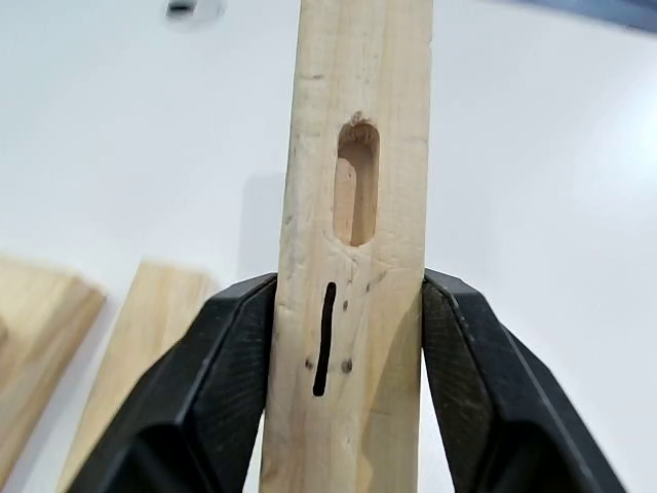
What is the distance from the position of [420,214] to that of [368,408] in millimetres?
55

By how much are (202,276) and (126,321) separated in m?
0.040

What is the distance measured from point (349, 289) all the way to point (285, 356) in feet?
0.079

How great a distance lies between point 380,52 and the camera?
9.7cm

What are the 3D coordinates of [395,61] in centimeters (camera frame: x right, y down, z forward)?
(1.7, -6.2, 9.7)

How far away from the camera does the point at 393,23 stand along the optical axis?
99mm

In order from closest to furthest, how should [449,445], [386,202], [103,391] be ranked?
[449,445] < [386,202] < [103,391]

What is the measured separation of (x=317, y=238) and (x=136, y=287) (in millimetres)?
123

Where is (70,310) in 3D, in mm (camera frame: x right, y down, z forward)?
(-130, 23, 149)

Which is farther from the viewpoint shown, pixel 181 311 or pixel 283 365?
pixel 181 311

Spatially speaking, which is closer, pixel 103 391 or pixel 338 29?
pixel 338 29

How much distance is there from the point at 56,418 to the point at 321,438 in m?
0.146

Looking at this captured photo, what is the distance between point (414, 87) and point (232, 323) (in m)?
0.086

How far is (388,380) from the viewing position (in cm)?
8.1

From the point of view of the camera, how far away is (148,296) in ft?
0.517

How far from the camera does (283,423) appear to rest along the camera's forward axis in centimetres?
7.9

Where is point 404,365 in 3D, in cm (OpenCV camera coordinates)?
(1.7, 2.7, 8.2)

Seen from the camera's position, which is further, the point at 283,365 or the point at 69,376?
the point at 69,376

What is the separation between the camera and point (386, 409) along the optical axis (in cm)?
8.0

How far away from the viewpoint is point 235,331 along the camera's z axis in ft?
0.214

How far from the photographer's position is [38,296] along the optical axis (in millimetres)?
142

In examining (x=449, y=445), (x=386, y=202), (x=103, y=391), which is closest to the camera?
(x=449, y=445)

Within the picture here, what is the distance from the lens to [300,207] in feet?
0.292
